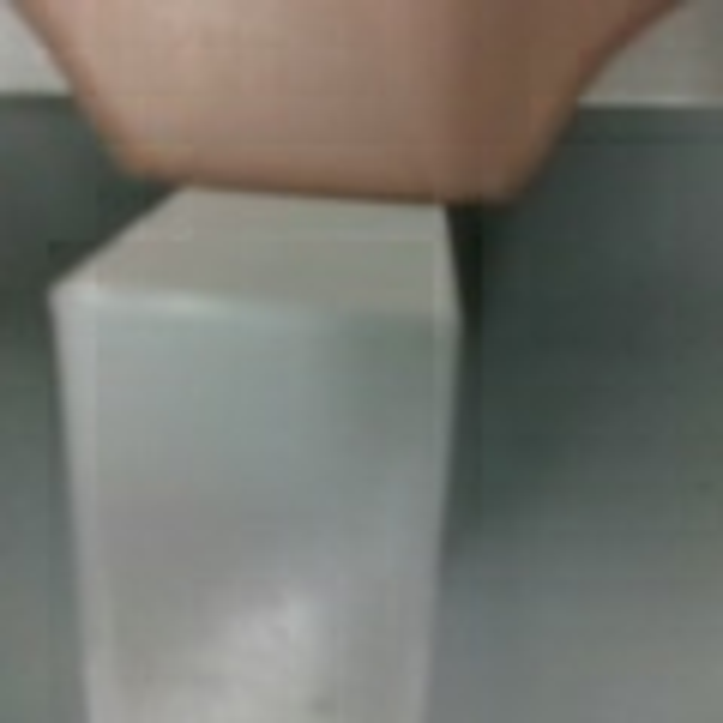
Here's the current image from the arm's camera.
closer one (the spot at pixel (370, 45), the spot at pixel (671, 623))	spot at pixel (370, 45)
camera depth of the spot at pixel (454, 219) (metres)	0.117
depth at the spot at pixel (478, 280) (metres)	0.120
